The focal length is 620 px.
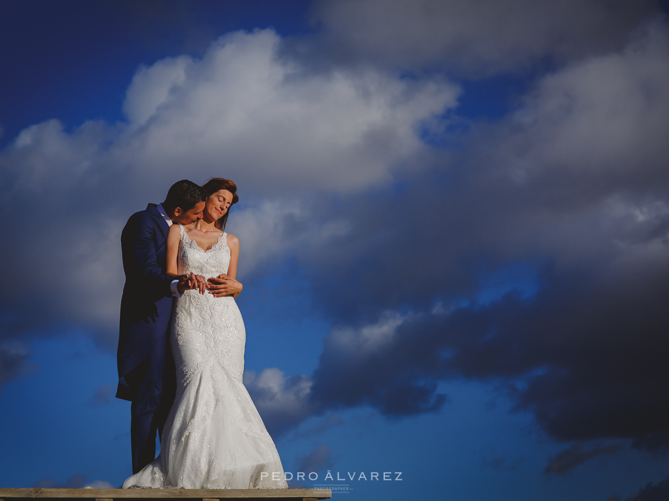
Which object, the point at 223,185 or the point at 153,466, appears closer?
the point at 153,466

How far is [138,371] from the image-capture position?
7267 mm

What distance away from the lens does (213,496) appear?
597 cm

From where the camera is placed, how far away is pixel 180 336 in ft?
23.6

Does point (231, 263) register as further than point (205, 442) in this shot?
Yes

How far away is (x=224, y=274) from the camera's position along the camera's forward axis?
7.54 meters

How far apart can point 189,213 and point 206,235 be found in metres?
0.35

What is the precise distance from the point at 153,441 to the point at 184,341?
1202mm

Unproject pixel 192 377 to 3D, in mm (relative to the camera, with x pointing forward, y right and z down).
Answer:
(7012, -1611, 1451)

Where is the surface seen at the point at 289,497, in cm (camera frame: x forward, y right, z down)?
(621, -45, 249)

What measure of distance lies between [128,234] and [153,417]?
2188mm

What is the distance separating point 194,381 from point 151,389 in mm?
599

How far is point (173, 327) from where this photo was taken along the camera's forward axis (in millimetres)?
7320

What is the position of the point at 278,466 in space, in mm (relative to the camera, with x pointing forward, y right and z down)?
(6864, -621, 2410)

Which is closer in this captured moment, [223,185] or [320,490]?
[320,490]

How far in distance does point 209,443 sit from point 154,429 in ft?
3.07

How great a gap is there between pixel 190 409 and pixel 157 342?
0.96 meters

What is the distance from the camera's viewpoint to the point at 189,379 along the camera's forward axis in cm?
702

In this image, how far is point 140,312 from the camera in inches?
287

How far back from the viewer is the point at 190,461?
6.48 metres

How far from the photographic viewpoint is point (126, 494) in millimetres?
5862
